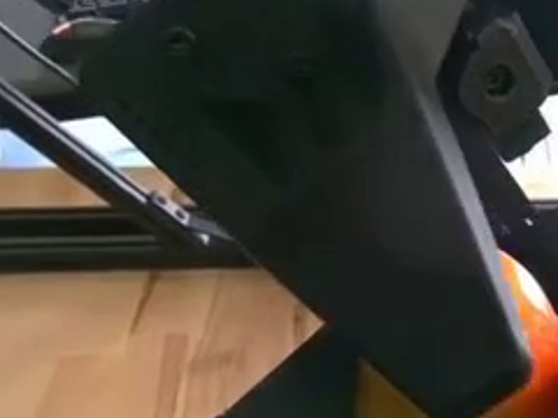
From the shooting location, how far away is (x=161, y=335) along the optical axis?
571 millimetres

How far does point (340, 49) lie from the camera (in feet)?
0.312

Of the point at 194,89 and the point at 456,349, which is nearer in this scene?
the point at 456,349

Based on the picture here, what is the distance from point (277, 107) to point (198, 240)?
0.540 meters

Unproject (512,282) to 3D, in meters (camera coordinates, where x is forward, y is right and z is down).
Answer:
(0.086, 0.027, 0.009)

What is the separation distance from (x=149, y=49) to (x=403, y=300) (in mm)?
52

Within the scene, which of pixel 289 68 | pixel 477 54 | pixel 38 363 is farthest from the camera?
pixel 38 363

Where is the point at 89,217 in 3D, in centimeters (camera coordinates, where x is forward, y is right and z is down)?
(68.5, -16.1, 0.7)

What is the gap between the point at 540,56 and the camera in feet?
0.533

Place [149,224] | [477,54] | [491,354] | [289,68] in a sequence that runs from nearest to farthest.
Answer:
[491,354], [289,68], [477,54], [149,224]

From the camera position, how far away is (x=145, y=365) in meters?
0.541

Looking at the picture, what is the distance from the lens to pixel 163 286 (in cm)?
62.3

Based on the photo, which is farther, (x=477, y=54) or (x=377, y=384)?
(x=477, y=54)

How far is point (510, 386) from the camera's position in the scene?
75mm

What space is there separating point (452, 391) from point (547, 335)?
0.69 inches

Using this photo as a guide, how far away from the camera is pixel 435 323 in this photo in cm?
7.6

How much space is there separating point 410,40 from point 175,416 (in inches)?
17.22

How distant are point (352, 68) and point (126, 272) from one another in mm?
568

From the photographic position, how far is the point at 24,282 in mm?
637

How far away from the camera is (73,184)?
2.458 feet

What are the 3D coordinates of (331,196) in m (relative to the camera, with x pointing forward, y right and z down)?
(0.087, 0.006, -0.001)

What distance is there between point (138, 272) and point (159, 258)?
0.020 metres

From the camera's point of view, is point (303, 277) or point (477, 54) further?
point (477, 54)
